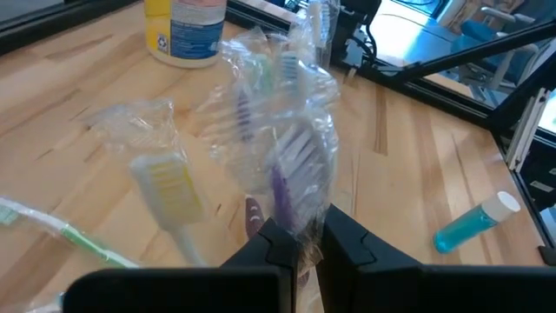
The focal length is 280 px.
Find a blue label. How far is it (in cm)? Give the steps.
Pixel: (194, 38)
Endpoints: (170, 39), (219, 40)
Size in pixels = √((219 - 170)² + (40 - 39)²) = 49 px
Real size ≈ 6.7 cm
Depth = focal length · real size / size in pixels = 280 · 6.7 / 49 = 38.3 cm
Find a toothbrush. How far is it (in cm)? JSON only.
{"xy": [12, 209], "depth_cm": 21.9}
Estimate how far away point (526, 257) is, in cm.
35.2
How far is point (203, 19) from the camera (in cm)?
36.5
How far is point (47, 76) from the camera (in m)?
0.33
